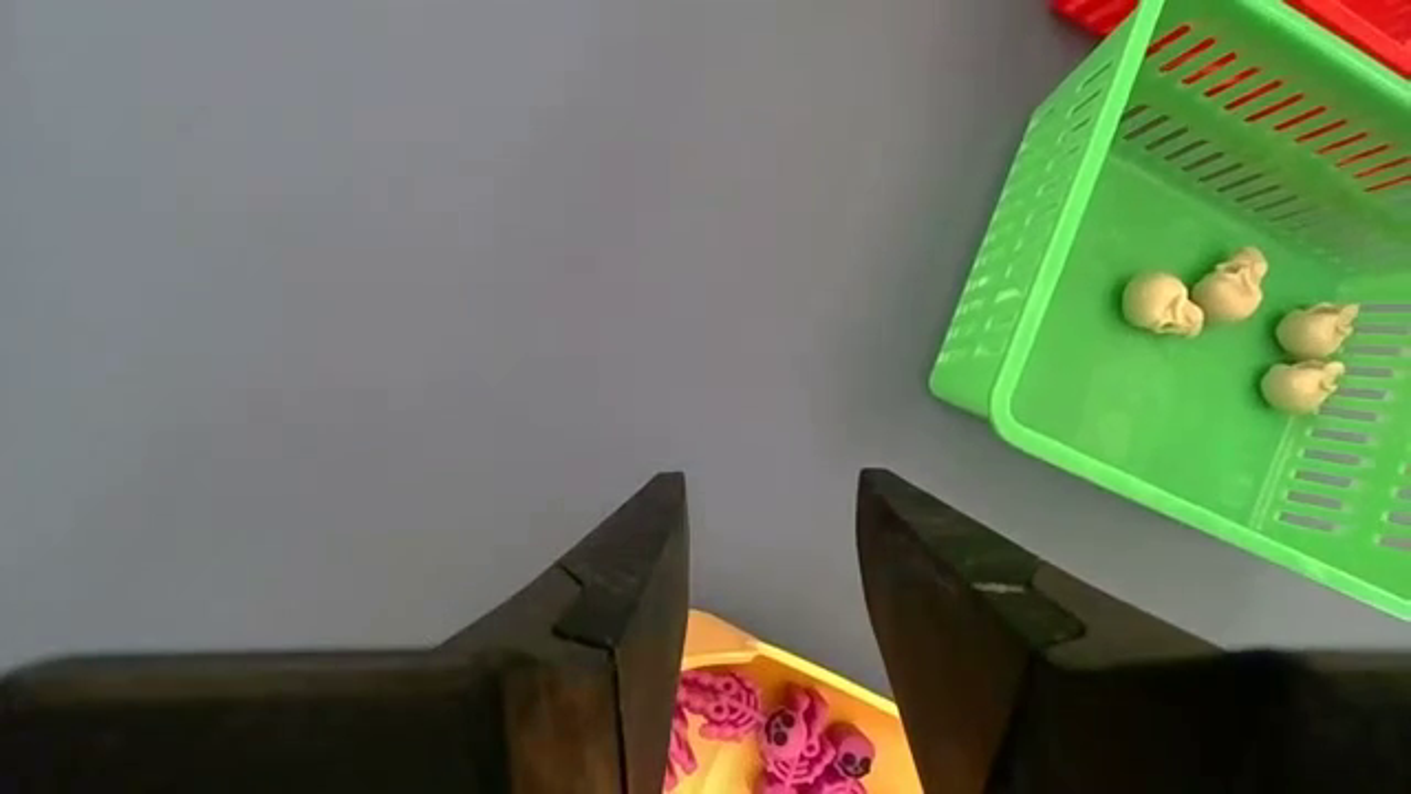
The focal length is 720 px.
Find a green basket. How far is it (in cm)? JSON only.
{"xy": [1193, 287], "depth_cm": 21.4}
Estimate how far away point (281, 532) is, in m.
0.173
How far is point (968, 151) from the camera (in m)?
0.203
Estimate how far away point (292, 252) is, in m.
0.171
